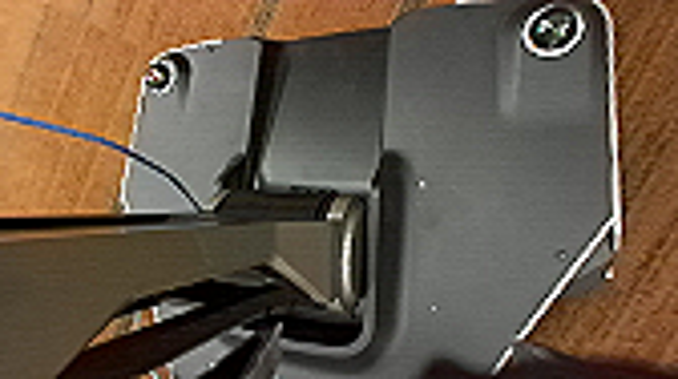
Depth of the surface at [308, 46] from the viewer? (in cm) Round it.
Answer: Close to 52cm.
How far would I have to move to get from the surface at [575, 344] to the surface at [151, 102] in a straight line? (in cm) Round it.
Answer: Best guess: 78cm.
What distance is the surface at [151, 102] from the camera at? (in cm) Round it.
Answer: About 58cm.
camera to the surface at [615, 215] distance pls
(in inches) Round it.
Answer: The camera is 13in from the surface at [615, 215].
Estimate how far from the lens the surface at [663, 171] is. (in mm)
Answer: Looks like 524mm.
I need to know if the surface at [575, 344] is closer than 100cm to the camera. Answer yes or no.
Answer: yes
